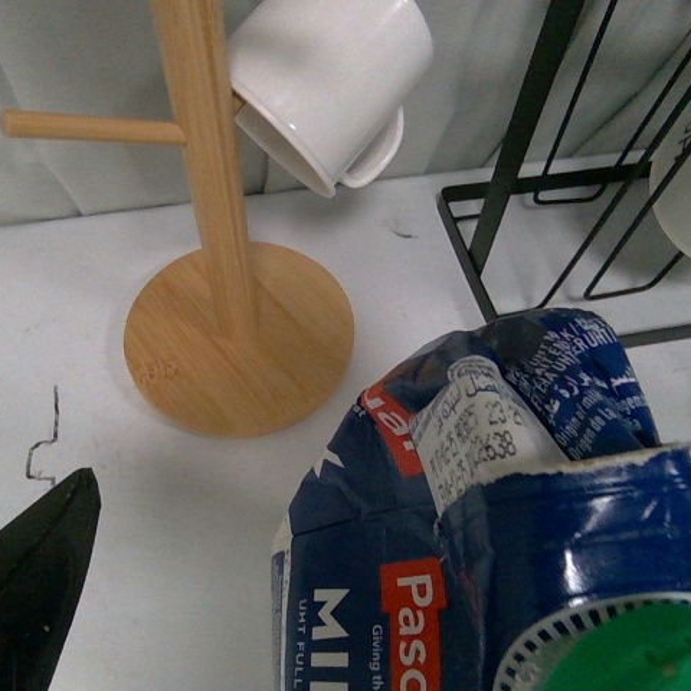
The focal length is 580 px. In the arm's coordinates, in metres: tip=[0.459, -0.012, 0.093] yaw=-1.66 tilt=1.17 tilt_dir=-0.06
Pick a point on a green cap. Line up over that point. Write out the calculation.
Green cap: at (662, 647)
Where the gripper would land: (313, 562)
Error right in the picture: about 0.027 m
Error up in the picture: about -0.035 m
Picture right, in the arm's axes = (cos(yaw), sin(yaw)) = (cos(-1.66), sin(-1.66)) = (-0.089, -0.996)
Picture up, in the arm's axes = (-sin(yaw), cos(yaw)) = (0.996, -0.089)
Move = error right * picture right + error up * picture up = 0.027 * (-0.089, -0.996) + (-0.035) * (0.996, -0.089) = (-0.037, -0.024) m
Goal = tip + move = (0.459, -0.012) + (-0.037, -0.024) = (0.422, -0.036) m
Distance to move = sqrt((-0.037)^2 + (-0.024)^2) = 0.044 m
Lined up before the move (within 0.02 m)? 0.044 >= 0.02, so no
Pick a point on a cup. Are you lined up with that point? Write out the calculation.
Cup: at (323, 71)
Where the gripper would land: (313, 562)
Error right in the picture: about 0.007 m
Error up in the picture: about 0.153 m
Picture right, in the arm's axes = (cos(yaw), sin(yaw)) = (cos(-1.66), sin(-1.66)) = (-0.089, -0.996)
Picture up, in the arm's axes = (-sin(yaw), cos(yaw)) = (0.996, -0.089)
Move = error right * picture right + error up * picture up = 0.007 * (-0.089, -0.996) + 0.153 * (0.996, -0.089) = (0.152, -0.021) m
Goal = tip + move = (0.459, -0.012) + (0.152, -0.021) = (0.611, -0.033) m
Distance to move = sqrt(0.152^2 + (-0.021)^2) = 0.153 m
Lined up (within 0.02 m)? 0.153 >= 0.02, so no
